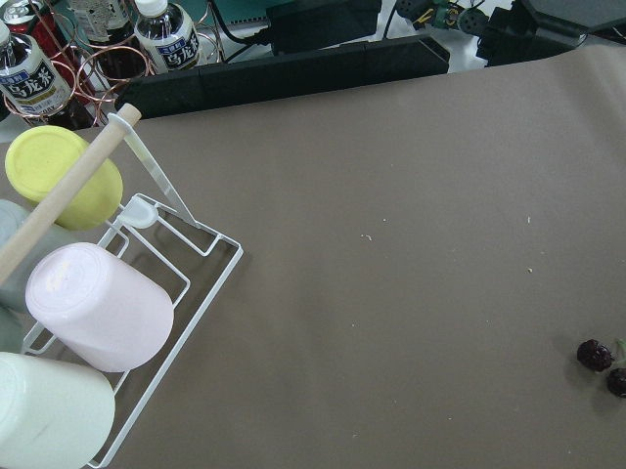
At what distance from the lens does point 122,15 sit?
21.77 inches

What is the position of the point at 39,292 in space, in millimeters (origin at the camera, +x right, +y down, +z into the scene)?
(-167, 34, 278)

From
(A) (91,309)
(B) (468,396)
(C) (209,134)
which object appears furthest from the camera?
(C) (209,134)

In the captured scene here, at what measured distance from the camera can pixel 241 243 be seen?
46.1 centimetres

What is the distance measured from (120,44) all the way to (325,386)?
1.557 feet

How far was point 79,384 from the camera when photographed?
0.985 ft

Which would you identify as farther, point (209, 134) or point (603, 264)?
point (209, 134)

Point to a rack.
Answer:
[176,265]

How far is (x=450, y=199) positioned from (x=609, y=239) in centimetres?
16.0

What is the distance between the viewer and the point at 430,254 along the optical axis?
1.481ft

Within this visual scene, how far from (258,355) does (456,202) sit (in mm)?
252

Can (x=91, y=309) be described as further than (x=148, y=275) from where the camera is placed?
No

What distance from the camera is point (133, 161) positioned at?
50.5cm

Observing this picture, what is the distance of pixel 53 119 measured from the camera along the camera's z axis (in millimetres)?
535

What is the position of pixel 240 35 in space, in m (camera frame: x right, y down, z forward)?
(-0.106, -0.292, 0.658)

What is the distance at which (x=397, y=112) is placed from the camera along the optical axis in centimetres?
52.1

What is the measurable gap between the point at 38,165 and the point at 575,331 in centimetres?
46.6

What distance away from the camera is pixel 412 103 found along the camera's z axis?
0.526m

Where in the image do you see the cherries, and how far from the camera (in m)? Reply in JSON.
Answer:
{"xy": [599, 358], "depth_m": 0.391}
